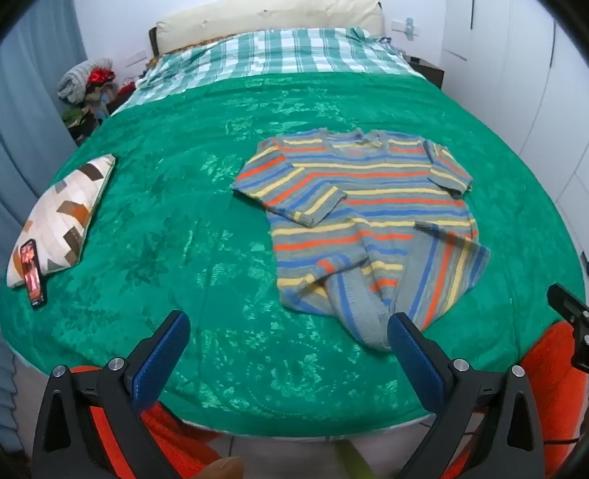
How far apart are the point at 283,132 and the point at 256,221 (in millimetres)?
280

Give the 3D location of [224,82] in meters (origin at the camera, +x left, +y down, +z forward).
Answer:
(0.310, -0.711, 0.876)

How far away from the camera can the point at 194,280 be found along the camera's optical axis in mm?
308

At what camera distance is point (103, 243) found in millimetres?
365

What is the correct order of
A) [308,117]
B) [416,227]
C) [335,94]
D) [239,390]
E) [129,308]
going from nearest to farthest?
[239,390]
[129,308]
[416,227]
[308,117]
[335,94]

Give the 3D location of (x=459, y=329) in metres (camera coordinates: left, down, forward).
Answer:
(-0.226, 0.120, 0.250)

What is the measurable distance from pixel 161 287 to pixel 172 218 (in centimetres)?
13.6

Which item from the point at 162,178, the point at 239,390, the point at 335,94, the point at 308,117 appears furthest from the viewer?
the point at 335,94

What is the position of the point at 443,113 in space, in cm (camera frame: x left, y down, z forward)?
(-50.8, -42.8, 61.1)

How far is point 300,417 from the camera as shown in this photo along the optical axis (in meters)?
0.216

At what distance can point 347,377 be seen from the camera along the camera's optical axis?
0.774ft

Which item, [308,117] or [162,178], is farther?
[308,117]

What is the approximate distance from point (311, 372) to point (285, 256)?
156mm

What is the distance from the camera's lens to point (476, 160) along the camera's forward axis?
458 mm

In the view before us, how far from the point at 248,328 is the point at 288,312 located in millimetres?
54

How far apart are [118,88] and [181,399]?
2.448 meters

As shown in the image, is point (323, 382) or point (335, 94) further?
point (335, 94)

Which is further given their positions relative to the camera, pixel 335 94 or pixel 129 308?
pixel 335 94

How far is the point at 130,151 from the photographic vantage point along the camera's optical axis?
576mm

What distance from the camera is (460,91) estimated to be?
1.338 metres

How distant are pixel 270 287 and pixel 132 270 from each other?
0.776ft

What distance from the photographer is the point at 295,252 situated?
330 millimetres

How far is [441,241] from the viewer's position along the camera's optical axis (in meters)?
0.314
